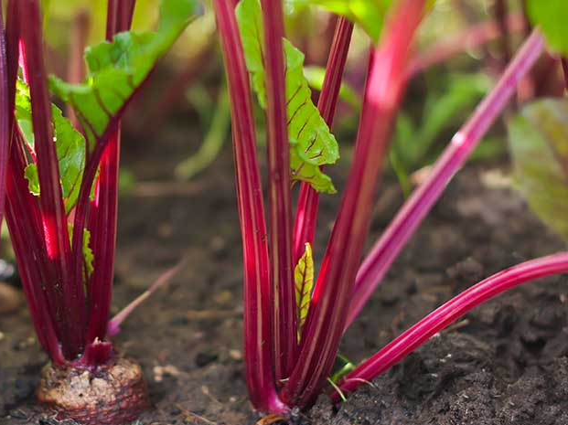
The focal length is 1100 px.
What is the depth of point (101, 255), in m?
0.589
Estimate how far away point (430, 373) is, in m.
0.571
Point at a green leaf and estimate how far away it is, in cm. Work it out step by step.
Location: (62, 146)
Endpoints: (19, 79), (77, 200)
Size in pixels = √((77 − 19)² + (200 − 79)²) = 134 px
Real size ≈ 6.8 cm
Distance = focal length × real size / size in pixels = 1100 × 6.8 / 134 = 55.8 cm
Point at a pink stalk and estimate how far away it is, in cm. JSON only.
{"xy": [16, 195], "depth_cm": 55.7}
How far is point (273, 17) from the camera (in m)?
0.493
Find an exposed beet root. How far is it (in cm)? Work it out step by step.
Location: (96, 393)
Endpoints: (37, 388), (148, 398)
Size in pixels = √((148 − 37)² + (398 − 388)²) = 111 px
Real size ≈ 6.0 cm
Distance = focal length × real size / size in pixels = 1100 × 6.0 / 111 = 59.5 cm
